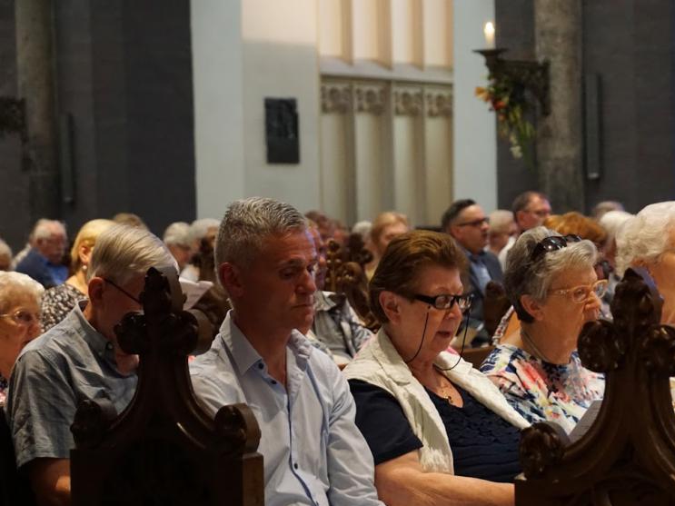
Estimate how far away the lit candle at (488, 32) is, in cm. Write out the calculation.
Edges: (489, 20), (489, 48)
Actual span ≈ 21.4 cm
Span in the image = 48 − 20 = 28 px
Focal length ≈ 1930 px
Depth = focal length × actual span / span in the image = 1930 × 21.4 / 28 = 1475.1 cm
